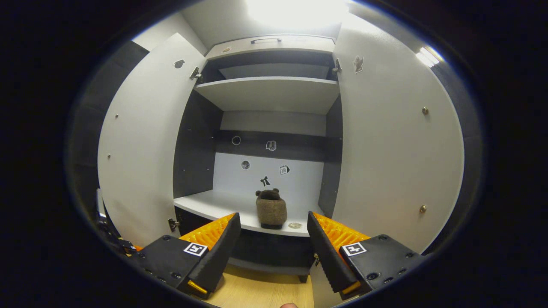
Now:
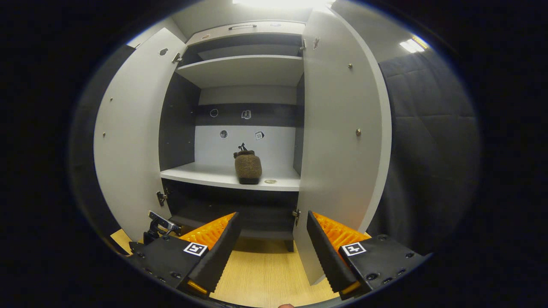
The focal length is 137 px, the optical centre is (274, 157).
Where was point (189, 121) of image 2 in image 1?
[209, 147]
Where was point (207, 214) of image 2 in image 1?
hidden
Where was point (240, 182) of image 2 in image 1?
[262, 226]
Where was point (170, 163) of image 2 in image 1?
[185, 190]
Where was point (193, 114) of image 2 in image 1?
[214, 139]
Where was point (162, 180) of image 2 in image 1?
[176, 208]
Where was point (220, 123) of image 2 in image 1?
[242, 153]
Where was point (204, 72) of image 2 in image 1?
[226, 95]
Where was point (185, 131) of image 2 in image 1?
[204, 157]
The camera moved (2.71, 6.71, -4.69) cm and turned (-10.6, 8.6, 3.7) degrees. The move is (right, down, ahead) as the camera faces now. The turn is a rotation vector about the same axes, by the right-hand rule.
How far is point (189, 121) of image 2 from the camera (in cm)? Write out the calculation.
Same point in image 1: (209, 147)
Lens distortion: too large to triangulate
Depth by eye ≈ 56.6 cm
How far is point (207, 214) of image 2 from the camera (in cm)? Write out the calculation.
Same point in image 1: hidden, so can't triangulate
Depth by eye ≈ 45.0 cm
